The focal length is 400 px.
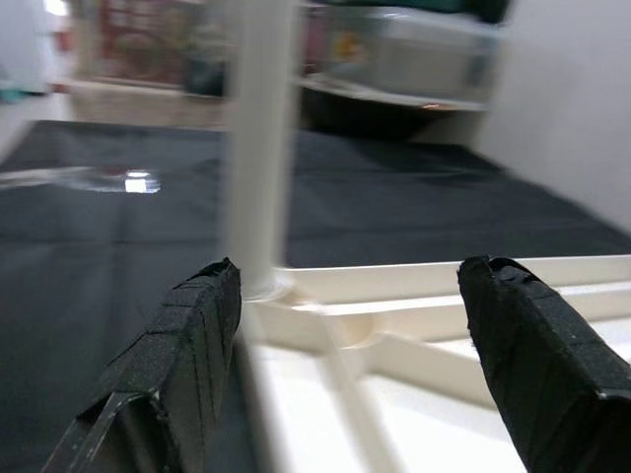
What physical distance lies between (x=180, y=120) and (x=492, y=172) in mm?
685

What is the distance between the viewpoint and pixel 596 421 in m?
0.060

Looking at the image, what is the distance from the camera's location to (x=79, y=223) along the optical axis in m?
0.342

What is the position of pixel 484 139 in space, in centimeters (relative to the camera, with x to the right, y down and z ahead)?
(38.1, -20.9, 89.6)

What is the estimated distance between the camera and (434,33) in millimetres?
750

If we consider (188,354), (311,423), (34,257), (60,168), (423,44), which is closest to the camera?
(188,354)

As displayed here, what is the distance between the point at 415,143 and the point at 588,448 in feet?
2.735

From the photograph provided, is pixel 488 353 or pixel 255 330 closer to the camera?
pixel 488 353

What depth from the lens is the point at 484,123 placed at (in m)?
0.895

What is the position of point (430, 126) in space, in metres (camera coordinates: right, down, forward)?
(0.245, -0.227, 0.853)

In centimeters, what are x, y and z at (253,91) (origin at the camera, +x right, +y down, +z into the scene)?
(-3.1, -7.0, 19.7)

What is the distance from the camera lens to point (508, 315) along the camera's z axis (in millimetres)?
80

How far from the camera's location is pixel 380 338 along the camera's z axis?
0.757 feet

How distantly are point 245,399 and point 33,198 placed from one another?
0.301 metres

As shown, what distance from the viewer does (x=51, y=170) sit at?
16.39 inches

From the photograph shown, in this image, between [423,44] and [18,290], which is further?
[423,44]

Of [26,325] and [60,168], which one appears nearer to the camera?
[26,325]

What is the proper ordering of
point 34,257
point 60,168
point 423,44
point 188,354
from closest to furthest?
point 188,354, point 34,257, point 60,168, point 423,44

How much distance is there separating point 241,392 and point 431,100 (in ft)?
2.333

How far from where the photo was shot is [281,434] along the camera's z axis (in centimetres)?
18.6

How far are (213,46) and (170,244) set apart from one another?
0.710 m

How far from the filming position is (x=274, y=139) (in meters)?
0.209

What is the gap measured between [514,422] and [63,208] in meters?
0.392
